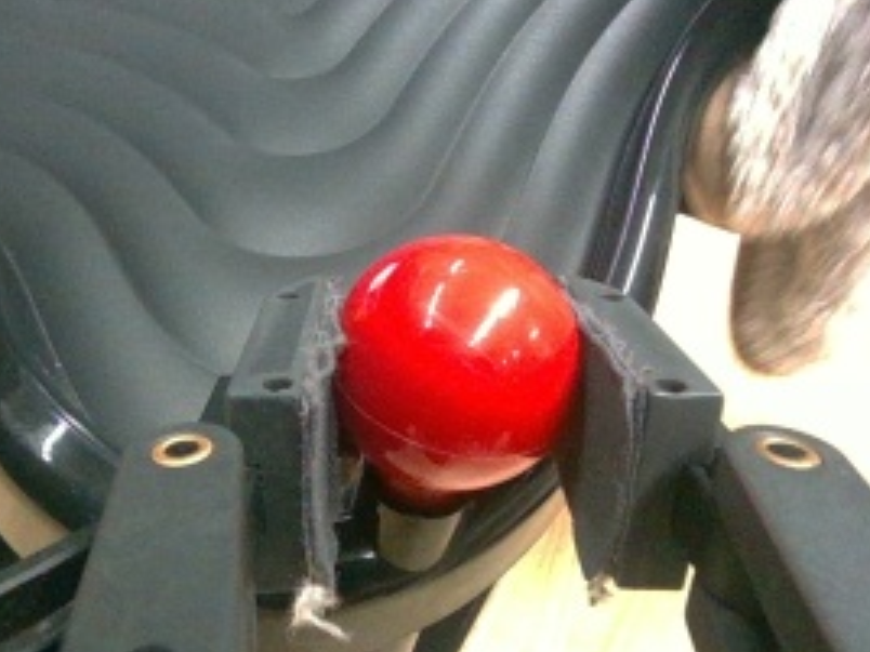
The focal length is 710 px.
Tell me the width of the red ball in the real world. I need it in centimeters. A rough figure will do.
3 centimeters
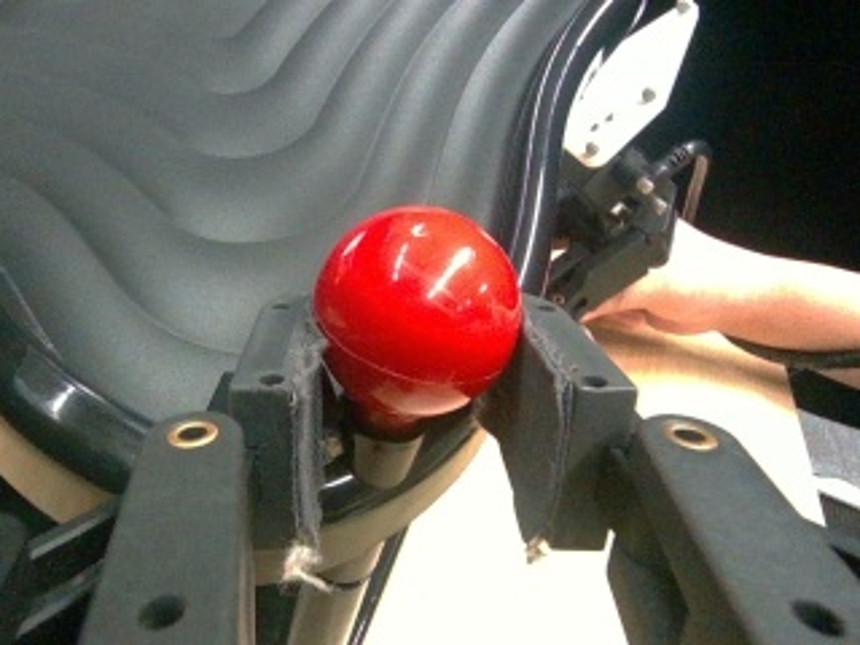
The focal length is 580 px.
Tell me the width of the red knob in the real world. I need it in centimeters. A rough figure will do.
3 centimeters
